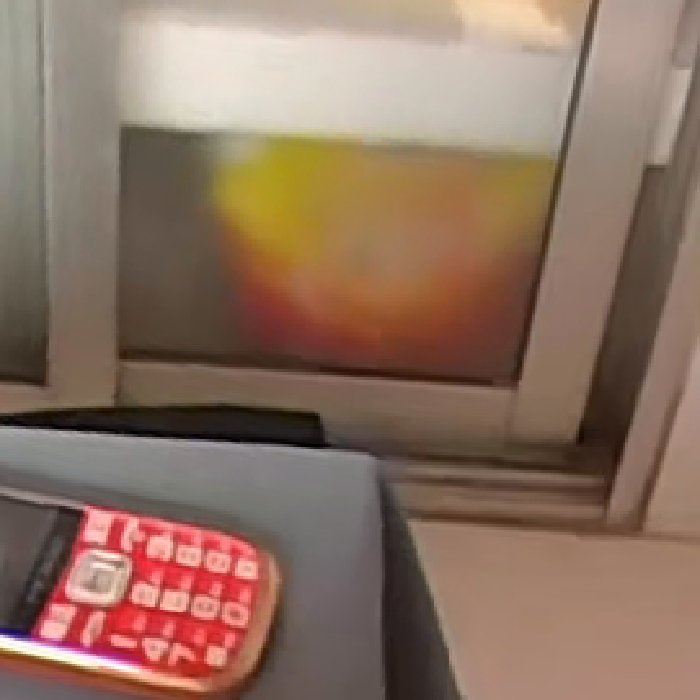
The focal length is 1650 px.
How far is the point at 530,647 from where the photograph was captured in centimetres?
123.7

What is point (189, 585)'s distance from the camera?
1.674ft

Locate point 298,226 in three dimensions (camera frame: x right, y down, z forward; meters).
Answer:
(-0.037, -0.089, 1.187)

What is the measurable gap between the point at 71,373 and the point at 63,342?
0.032 metres

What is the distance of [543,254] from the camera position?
1.259 m

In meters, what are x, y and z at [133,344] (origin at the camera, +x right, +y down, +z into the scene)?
(-0.162, -0.004, 1.226)

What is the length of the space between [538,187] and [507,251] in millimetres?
59

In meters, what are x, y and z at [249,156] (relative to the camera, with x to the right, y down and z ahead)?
(-0.069, -0.133, 1.133)

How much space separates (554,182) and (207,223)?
254mm

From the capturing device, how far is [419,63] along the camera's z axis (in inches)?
43.56

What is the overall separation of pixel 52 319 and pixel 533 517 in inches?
15.21

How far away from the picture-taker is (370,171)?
3.813 ft

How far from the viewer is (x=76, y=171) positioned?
1110mm

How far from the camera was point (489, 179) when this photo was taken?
3.929ft

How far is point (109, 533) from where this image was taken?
20.78 inches

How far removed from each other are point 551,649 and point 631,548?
0.317ft

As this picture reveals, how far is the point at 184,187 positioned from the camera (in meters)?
1.145
